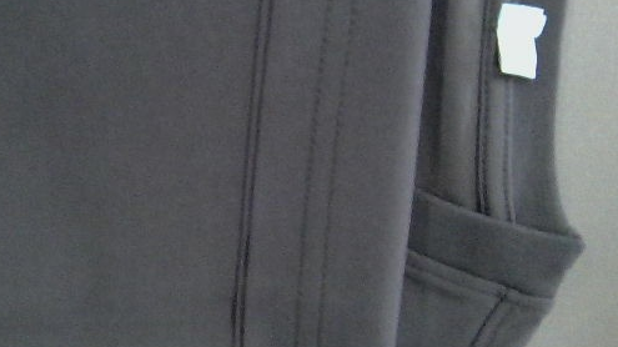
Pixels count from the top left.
How long is the label physically?
(A) 1.9 centimetres (B) 0.9 centimetres
-> A
distance from camera to the label?
(A) 10.6 centimetres (B) 15.8 centimetres
-> B
